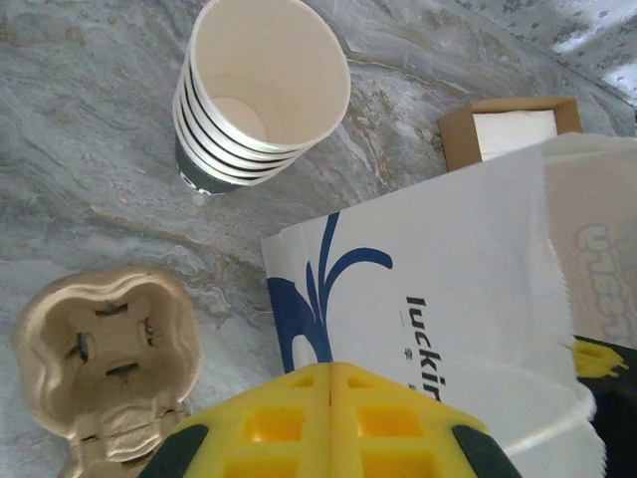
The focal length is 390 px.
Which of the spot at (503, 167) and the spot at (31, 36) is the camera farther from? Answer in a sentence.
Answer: The spot at (31, 36) sits farther back.
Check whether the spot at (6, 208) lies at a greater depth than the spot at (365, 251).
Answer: Yes
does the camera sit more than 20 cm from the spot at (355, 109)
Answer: Yes
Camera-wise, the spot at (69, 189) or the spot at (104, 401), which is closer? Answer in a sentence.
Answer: The spot at (104, 401) sits closer.
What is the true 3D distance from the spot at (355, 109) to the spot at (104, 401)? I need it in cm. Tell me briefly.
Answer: 36.6 cm or so.
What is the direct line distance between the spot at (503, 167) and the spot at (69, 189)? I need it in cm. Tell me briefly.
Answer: approx 32.1 cm
